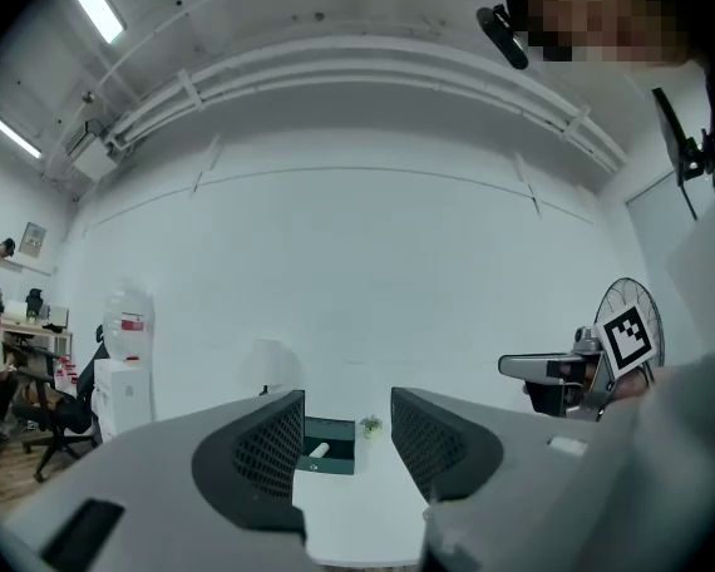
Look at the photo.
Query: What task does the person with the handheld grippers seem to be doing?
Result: They seem to be getting ready to handle the things on the white table.
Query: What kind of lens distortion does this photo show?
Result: Wide-angle fisheye distortion
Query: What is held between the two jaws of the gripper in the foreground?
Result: Nothing, the jaws are open
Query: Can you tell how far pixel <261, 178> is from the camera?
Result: 44.1 in
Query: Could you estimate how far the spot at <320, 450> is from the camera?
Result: 19.7 in
